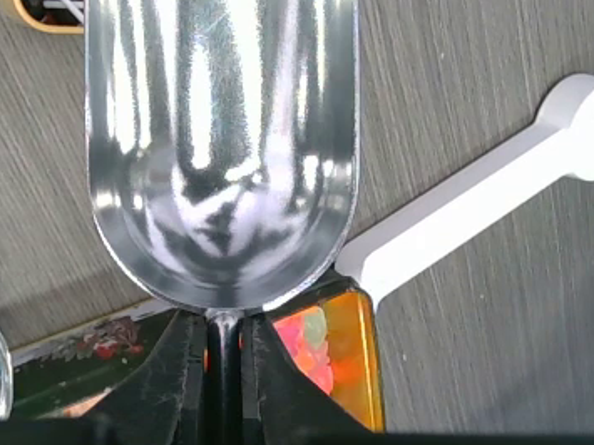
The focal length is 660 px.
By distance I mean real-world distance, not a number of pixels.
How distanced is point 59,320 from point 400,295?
0.632 feet

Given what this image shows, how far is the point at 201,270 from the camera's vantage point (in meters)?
0.14

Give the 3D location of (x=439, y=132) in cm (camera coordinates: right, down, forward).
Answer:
(7.5, -4.8, 36.1)

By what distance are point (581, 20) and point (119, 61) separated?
1.102 feet

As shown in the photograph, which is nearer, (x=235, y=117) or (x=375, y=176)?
(x=235, y=117)

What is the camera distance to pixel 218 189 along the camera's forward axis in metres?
0.14

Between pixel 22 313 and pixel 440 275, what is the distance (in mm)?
236

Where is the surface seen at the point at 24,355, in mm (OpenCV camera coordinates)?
(-117, 57, 269)

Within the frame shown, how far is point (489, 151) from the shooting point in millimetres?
383

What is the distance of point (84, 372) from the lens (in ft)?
0.82

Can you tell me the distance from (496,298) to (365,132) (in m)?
0.16

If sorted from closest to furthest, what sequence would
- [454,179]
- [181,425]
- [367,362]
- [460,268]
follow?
[181,425], [367,362], [454,179], [460,268]

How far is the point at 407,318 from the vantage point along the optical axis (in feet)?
1.28

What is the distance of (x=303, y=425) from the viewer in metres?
0.08

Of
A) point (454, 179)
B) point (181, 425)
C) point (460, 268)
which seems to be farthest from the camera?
point (460, 268)

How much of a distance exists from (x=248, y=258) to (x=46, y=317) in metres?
0.18

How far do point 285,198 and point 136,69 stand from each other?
40 mm

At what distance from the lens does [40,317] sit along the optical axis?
27.7cm

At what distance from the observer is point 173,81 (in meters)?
0.13

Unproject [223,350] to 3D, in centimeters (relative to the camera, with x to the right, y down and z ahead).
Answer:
(-1.4, 2.5, 12.4)

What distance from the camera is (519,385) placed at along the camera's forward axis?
46.2 cm

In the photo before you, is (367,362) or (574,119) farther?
(574,119)

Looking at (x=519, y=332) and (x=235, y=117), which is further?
(x=519, y=332)
